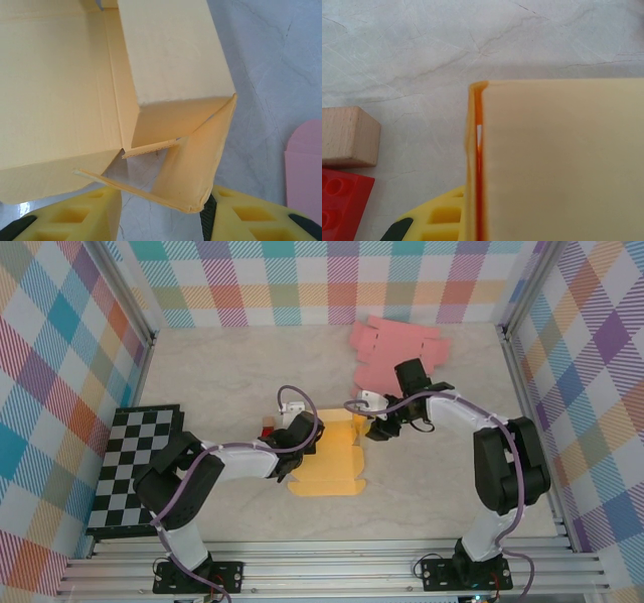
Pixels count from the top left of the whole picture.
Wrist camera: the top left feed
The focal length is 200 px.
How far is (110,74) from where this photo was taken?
18.0cm

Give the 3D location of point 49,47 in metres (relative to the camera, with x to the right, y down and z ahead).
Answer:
(-0.101, -0.069, 0.181)

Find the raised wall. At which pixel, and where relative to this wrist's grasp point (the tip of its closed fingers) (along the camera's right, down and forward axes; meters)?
(171, 55), offset (0.003, -0.059, -0.020)

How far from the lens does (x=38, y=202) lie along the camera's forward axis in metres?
0.154

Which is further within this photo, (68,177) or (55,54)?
(55,54)

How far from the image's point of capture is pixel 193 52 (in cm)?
7.5

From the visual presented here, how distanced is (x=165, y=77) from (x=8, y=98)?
16.1 cm

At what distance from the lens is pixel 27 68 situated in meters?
0.173

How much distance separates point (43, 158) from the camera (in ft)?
0.508

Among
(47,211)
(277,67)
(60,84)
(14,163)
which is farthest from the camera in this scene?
(277,67)

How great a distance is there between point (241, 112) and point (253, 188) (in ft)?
0.228

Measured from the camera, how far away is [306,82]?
20.2cm

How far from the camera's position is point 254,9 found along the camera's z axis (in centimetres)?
21.7

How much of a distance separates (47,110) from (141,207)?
113mm

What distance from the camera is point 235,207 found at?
0.069 meters

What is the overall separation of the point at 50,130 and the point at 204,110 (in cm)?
13.6

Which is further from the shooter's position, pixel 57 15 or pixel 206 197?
pixel 57 15

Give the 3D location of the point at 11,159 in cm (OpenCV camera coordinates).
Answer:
(-11.4, 3.0, 15.2)
